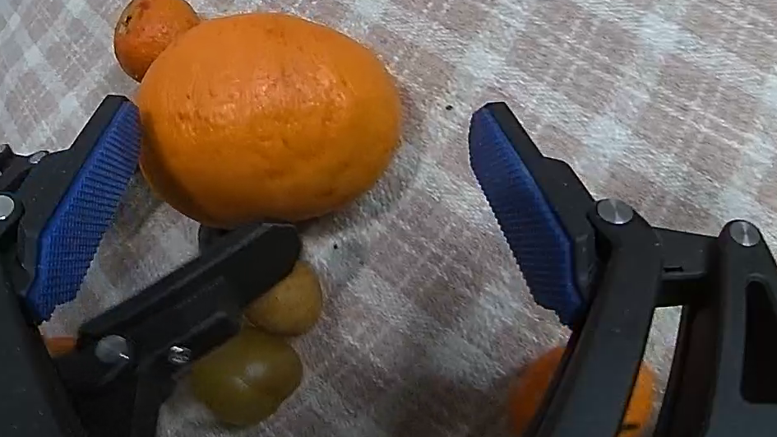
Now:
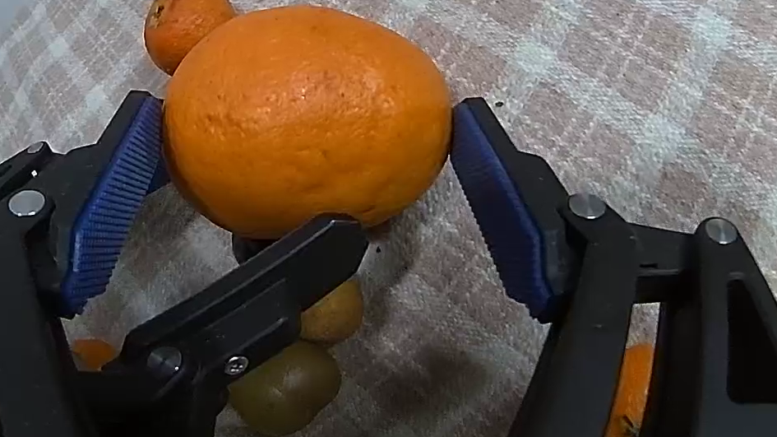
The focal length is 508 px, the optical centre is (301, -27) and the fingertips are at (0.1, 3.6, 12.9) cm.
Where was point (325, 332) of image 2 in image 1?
[284, 324]
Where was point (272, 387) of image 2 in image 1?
[236, 378]
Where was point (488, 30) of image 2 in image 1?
[439, 38]
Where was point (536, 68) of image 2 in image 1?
[484, 73]
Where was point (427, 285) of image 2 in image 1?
[382, 280]
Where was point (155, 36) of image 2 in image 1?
[124, 44]
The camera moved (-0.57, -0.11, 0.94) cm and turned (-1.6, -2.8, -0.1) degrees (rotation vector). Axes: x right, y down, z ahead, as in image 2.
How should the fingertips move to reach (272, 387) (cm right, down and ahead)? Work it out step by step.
Match in image 1: (236, 378)
Lens distortion: too large to triangulate
Depth by eye ≈ 10.0 cm
Right of the camera ≈ -0.8 cm
Down from the camera ≈ 10.9 cm
From the fingertips = (right, down, depth) − fingertips = (-0.8, 10.9, 10.0) − (0.1, 3.6, 12.9) = (-0.9, 7.3, -2.9) cm
If I closed now, would that point be between the fingertips? no
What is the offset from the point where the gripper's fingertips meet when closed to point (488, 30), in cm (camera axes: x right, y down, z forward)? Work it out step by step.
Match in image 1: (439, 38)
Lens distortion: too large to triangulate
Depth by eye ≈ 15.4 cm
Right of the camera ≈ 6.0 cm
Down from the camera ≈ 1.8 cm
From the fingertips = (right, down, depth) − fingertips = (6.0, 1.8, 15.4) − (0.1, 3.6, 12.9) = (5.9, -1.8, 2.5) cm
If I closed now, would that point be between the fingertips? no
